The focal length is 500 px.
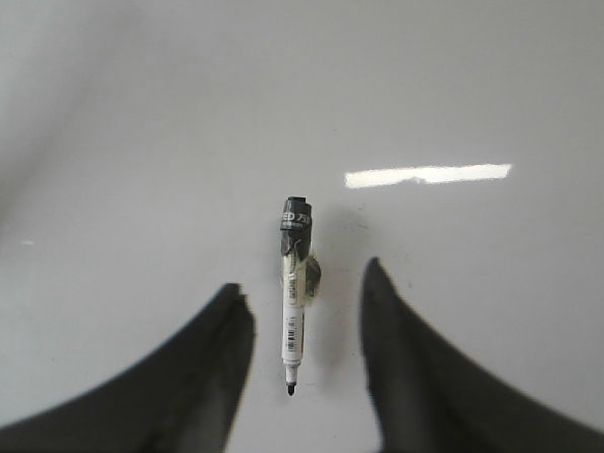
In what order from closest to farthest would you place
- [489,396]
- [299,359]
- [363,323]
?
[489,396] < [363,323] < [299,359]

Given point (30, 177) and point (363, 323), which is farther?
point (30, 177)

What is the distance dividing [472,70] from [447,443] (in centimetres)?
33.8

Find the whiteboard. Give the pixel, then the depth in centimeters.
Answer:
(472, 74), 36.1 centimeters

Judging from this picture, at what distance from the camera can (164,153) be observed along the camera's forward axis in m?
0.37

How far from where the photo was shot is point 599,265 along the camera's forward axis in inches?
14.26

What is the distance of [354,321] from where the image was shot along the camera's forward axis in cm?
36.9

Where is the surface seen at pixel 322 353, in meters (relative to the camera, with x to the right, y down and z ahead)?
(0.015, 0.093, 0.370)

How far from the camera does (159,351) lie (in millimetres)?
88

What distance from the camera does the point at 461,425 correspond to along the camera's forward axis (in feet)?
0.23

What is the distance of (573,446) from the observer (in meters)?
0.07

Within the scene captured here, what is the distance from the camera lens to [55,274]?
0.38 metres

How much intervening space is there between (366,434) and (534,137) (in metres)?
0.25

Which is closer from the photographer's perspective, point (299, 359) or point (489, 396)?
point (489, 396)

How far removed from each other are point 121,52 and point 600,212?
37.0 cm

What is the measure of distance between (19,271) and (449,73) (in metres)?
0.35

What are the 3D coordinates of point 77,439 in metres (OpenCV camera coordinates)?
(-0.027, 0.026, 0.063)

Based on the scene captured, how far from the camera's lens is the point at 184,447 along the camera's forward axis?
0.08m

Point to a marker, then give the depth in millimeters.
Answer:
(292,293), 341 millimeters
